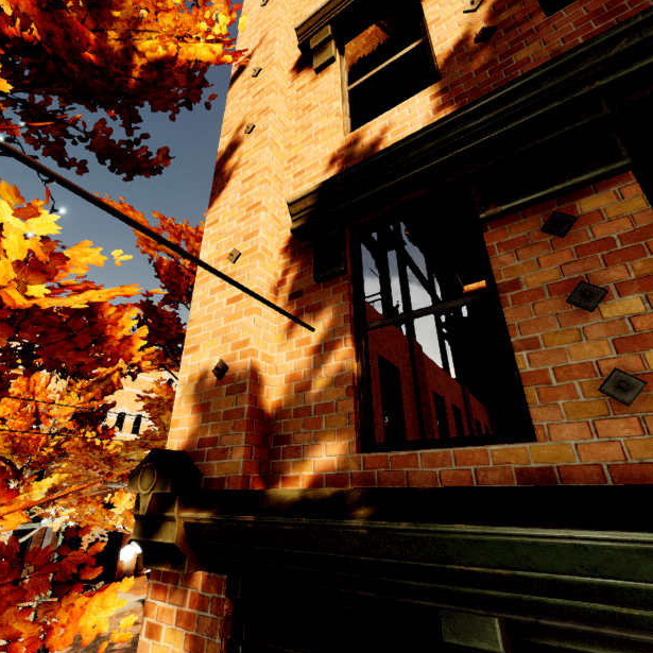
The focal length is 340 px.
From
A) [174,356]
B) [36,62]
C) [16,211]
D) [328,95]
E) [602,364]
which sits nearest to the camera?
[16,211]

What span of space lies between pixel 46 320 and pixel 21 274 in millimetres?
1007

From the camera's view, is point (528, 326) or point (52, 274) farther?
point (528, 326)

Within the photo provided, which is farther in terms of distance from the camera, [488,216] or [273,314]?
[273,314]

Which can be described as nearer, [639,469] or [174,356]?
[639,469]

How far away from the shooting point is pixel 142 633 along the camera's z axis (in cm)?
242

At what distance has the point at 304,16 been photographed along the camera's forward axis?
4975 millimetres

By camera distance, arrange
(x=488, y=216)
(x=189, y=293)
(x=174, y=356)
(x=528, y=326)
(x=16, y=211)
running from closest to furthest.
1. (x=16, y=211)
2. (x=528, y=326)
3. (x=488, y=216)
4. (x=174, y=356)
5. (x=189, y=293)

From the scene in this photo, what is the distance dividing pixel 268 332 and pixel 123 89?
9.24 ft

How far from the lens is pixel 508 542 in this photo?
135cm

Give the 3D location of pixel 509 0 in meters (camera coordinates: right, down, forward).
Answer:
(1.53, -2.73, 2.85)

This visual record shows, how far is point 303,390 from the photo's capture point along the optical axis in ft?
8.52

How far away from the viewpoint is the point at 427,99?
2.97 meters

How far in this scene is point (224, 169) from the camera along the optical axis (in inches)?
161

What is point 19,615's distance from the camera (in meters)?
1.69

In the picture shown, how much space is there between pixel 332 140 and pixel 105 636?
1521 centimetres

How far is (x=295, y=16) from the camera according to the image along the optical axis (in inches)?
202

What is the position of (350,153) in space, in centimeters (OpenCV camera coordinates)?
(23, -167, 328)

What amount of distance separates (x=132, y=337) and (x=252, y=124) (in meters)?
2.89

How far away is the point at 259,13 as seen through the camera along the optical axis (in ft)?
17.5

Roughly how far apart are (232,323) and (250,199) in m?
1.41

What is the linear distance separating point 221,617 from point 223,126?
5146 millimetres

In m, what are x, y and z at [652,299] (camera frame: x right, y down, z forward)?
(1.57, -0.13, 1.64)
